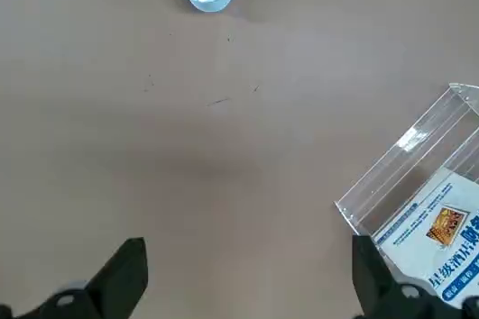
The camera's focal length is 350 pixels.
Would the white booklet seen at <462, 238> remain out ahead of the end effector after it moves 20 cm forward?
Yes
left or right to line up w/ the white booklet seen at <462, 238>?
Right
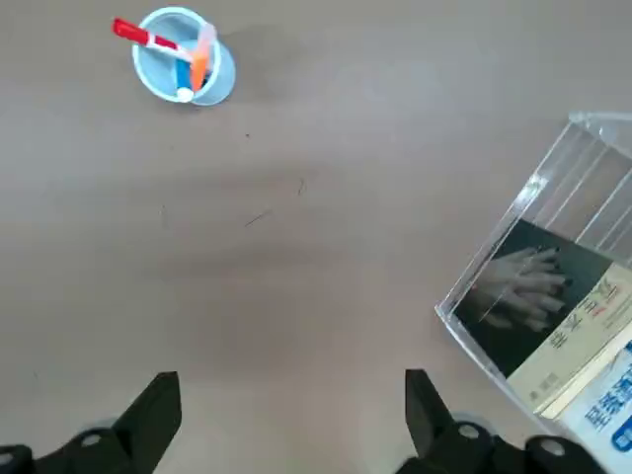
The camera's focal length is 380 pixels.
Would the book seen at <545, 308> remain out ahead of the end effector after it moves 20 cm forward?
Yes
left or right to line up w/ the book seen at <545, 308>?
Right
